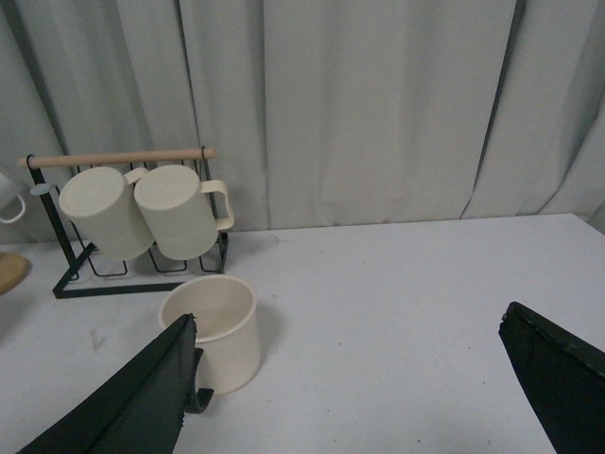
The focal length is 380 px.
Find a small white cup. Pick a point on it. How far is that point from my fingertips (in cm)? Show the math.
Where the fingertips would meet: pixel (332, 316), depth ≈ 10.0 cm
Small white cup: pixel (171, 198), depth ≈ 42.1 cm
Ahead = object depth − fingertip depth = 42.1 − 10.0 = 32.1 cm
Right of the fingertips ≈ -15.5 cm
Down from the fingertips ≈ -6.0 cm
Distance = √(ahead² + right² + down²) = √(32.1² + (-15.5)² + (-6.0)²) = 36.1 cm
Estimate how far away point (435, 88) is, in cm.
51.4
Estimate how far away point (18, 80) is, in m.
0.476
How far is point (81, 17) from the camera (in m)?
0.436
